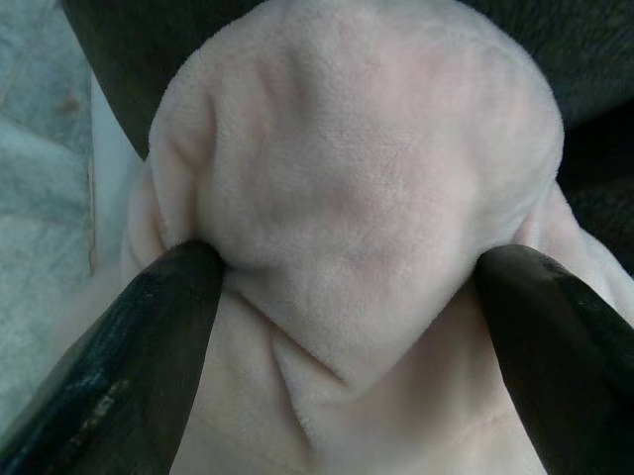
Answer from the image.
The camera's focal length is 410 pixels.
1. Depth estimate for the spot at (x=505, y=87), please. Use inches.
approximately 2.9in
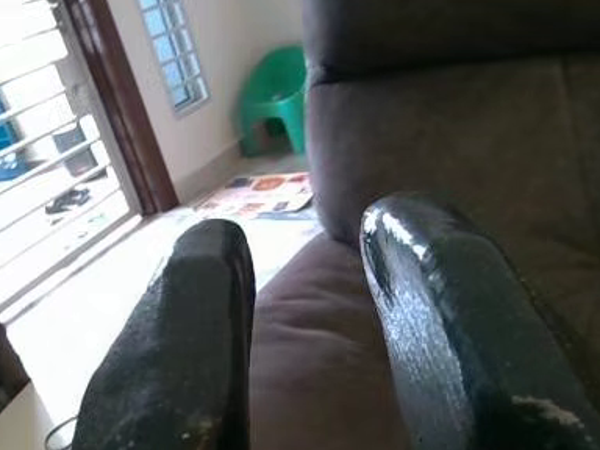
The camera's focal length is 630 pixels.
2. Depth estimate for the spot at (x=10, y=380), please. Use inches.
approximately 40.9in
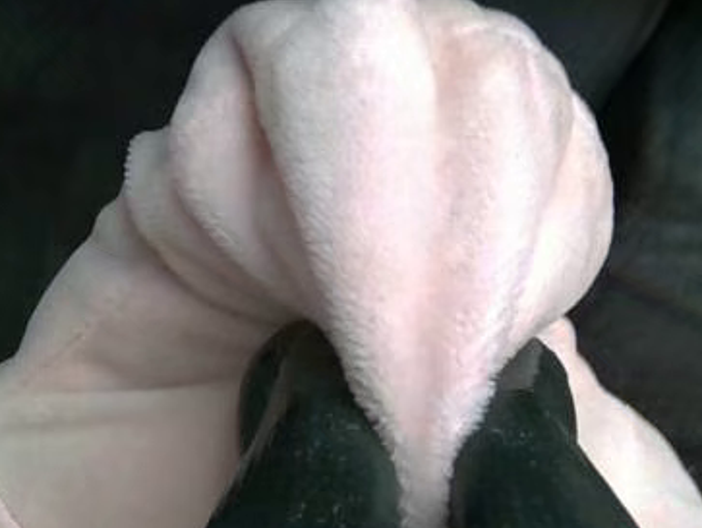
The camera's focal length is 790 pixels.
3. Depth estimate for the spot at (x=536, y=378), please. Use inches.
approximately 2.9in
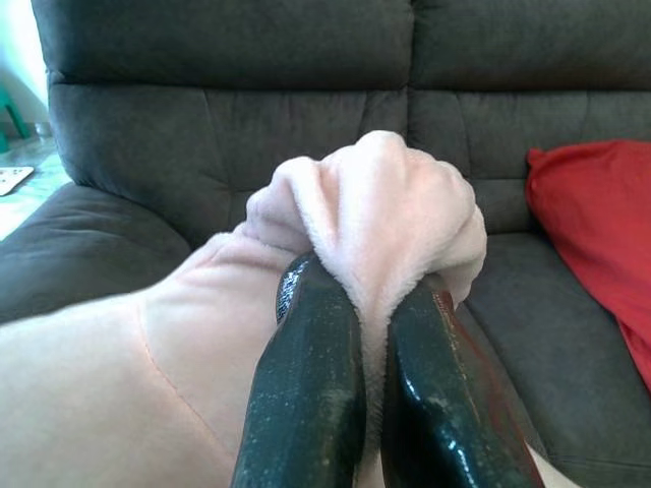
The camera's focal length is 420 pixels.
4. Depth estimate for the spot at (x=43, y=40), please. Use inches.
approximately 28.0in
